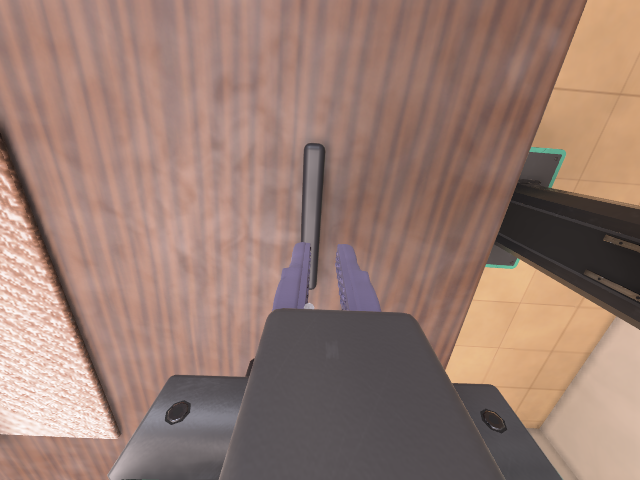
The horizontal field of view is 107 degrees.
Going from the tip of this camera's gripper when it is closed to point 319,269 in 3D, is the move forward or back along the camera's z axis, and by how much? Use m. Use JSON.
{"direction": "forward", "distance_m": 0.076}

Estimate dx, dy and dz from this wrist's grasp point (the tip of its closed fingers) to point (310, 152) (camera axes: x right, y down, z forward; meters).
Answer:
(-0.010, -0.080, 0.021)

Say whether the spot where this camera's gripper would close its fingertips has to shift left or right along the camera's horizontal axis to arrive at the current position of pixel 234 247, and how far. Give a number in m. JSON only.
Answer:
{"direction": "left", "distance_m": 0.087}

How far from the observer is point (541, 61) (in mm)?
177

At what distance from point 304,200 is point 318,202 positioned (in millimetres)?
12

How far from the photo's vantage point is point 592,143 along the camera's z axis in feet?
2.963

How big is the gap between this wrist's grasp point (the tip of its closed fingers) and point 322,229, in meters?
0.062

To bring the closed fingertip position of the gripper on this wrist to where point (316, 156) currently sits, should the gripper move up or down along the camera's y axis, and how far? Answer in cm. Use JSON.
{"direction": "up", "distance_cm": 7.7}

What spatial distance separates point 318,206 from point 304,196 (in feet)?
0.049

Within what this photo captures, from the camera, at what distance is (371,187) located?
0.212 metres

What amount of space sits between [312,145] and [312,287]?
0.435 ft

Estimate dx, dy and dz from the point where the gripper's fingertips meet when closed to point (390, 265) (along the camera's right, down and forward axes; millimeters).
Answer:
(70, 16, 74)

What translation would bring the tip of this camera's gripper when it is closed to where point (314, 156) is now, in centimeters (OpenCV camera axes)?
(-0.7, -7.7, 2.2)

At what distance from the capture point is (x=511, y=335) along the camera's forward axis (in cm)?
126.3

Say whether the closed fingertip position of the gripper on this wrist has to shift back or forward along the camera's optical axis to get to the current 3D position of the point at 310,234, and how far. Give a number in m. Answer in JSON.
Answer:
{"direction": "forward", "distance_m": 0.048}

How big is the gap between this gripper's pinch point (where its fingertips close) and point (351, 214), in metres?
0.069

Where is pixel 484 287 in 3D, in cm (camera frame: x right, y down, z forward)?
(79.6, 23.0, 114.8)

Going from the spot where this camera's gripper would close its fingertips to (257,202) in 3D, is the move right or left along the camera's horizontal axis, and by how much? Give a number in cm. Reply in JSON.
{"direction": "left", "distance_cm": 6.0}

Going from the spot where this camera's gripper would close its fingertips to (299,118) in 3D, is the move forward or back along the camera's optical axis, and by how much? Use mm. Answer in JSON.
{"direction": "forward", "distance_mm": 23}

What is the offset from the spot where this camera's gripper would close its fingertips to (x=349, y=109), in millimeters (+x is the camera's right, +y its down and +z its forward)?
(21, -114, 20)
